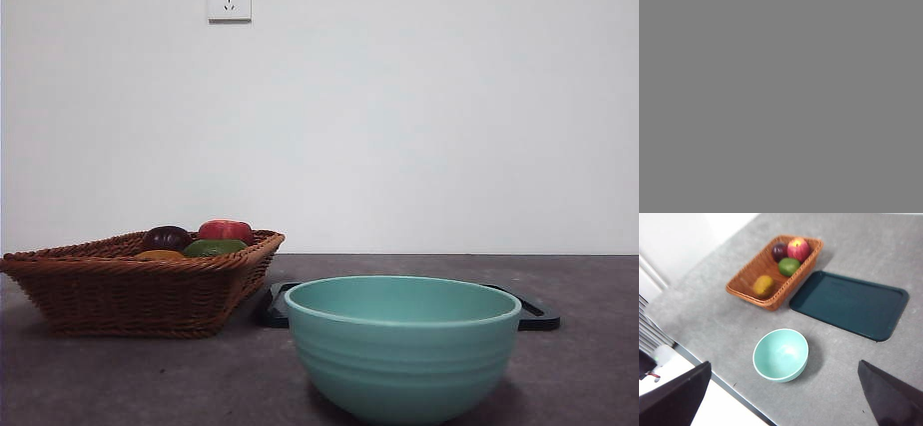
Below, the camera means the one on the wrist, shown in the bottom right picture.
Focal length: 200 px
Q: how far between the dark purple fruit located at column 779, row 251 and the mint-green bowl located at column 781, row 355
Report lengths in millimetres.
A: Approximately 346 millimetres.
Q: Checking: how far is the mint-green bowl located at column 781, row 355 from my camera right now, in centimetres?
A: Approximately 46.0 centimetres.
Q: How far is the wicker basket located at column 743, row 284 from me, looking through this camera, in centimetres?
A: Approximately 63.6 centimetres.
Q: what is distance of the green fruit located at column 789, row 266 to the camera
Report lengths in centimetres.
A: Approximately 59.0 centimetres.
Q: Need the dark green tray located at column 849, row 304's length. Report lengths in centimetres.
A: Approximately 27.2 centimetres.
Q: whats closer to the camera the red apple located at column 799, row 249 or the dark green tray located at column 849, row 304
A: The dark green tray.
